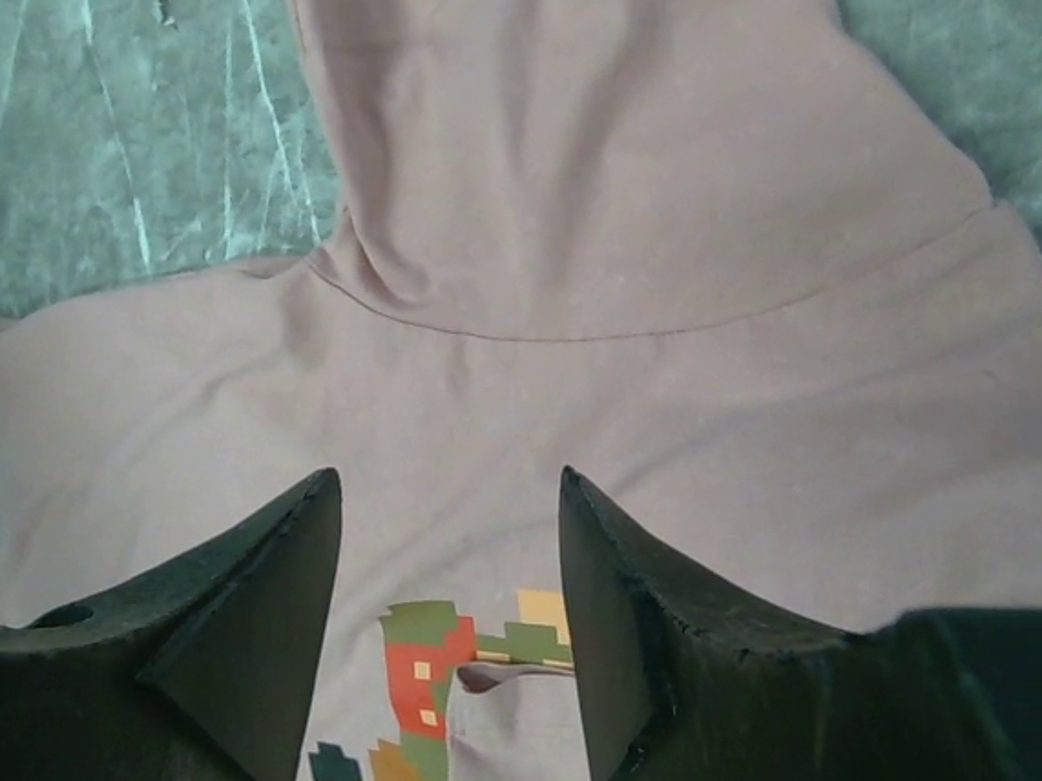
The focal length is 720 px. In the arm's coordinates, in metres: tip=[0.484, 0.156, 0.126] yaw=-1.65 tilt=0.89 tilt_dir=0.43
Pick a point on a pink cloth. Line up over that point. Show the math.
Pink cloth: pixel (659, 245)
Spot straight below the gripper: (625, 416)
Offset right in the image ≈ 0.011 m
Offset up in the image ≈ 0.055 m
Image right, in the arm's axes = (cos(yaw), sin(yaw)) = (cos(-1.65), sin(-1.65)) = (-0.079, -0.997)
Image up, in the arm's axes = (-sin(yaw), cos(yaw)) = (0.997, -0.079)
Move = offset right × image right + offset up × image up = 0.011 × (-0.079, -0.997) + 0.055 × (0.997, -0.079) = (0.054, -0.015) m
New position = tip + move = (0.484, 0.156) + (0.054, -0.015) = (0.538, 0.141) m
Distance to move = √(0.054² + (-0.015)²) = 0.056 m
Lined up already (within 0.02 m)? 0.056 ≥ 0.02, so no
